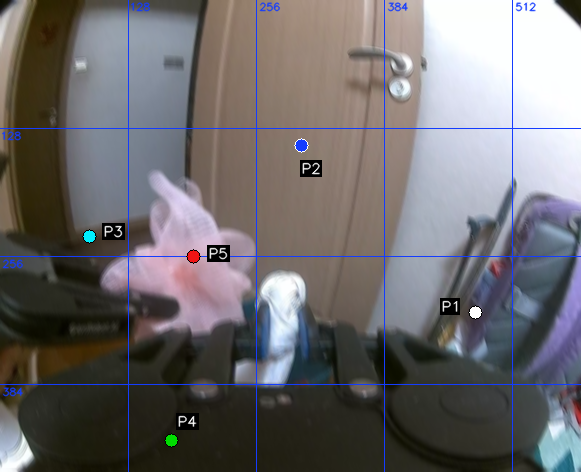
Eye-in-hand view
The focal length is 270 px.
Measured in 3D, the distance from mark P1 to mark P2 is 62.3 centimetres.
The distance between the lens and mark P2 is 71.9 centimetres.
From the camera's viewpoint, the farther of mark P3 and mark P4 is mark P3.
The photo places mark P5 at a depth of 19.4 centimetres.
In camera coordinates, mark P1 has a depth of 49.1 centimetres.
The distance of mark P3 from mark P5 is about 207.8 centimetres.
